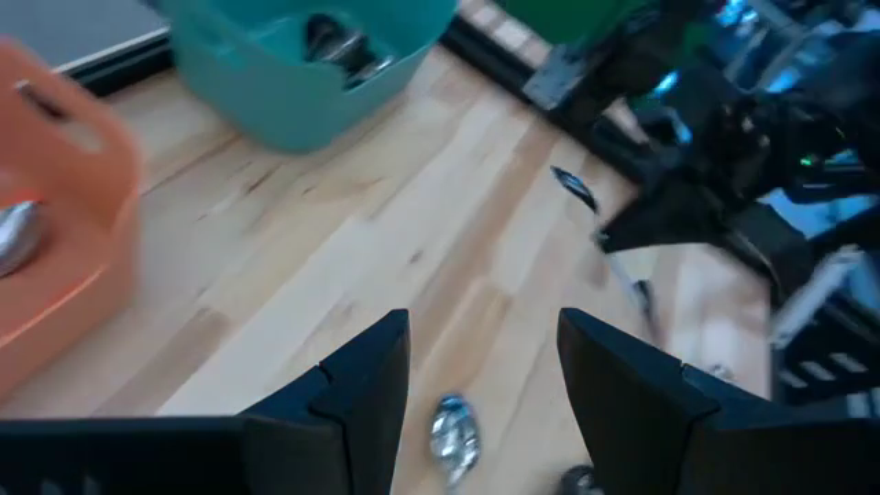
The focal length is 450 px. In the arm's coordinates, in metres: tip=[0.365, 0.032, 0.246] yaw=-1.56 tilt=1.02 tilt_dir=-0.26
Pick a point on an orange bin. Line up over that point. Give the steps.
Orange bin: at (69, 153)
Where the gripper would land: (313, 478)
Error right in the image ≈ -0.191 m
Error up in the image ≈ 0.162 m
Image right, in the arm's axes = (cos(yaw), sin(yaw)) = (cos(-1.56), sin(-1.56)) = (0.011, -1.000)
Image up, in the arm's axes = (-sin(yaw), cos(yaw)) = (1.000, 0.011)
Move = error right × image right + error up × image up = -0.191 × (0.011, -1.000) + 0.162 × (1.000, 0.011) = (0.160, 0.193) m
Goal = tip + move = (0.365, 0.032) + (0.160, 0.193) = (0.525, 0.225) m
Distance to move = √(0.160² + 0.193²) = 0.251 m
Lined up to begin with (within 0.02 m)? 0.251 ≥ 0.02, so no
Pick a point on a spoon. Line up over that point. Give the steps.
Spoon: at (454, 425)
Where the gripper would land: (313, 478)
Error right in the image ≈ 0.100 m
Error up in the image ≈ 0.043 m
Image right, in the arm's axes = (cos(yaw), sin(yaw)) = (cos(-1.56), sin(-1.56)) = (0.011, -1.000)
Image up, in the arm's axes = (-sin(yaw), cos(yaw)) = (1.000, 0.011)
Move = error right × image right + error up × image up = 0.100 × (0.011, -1.000) + 0.043 × (1.000, 0.011) = (0.044, -0.100) m
Goal = tip + move = (0.365, 0.032) + (0.044, -0.100) = (0.409, -0.068) m
Distance to move = √(0.044² + (-0.100)²) = 0.109 m
Lined up to begin with (within 0.02 m)? 0.109 ≥ 0.02, so no
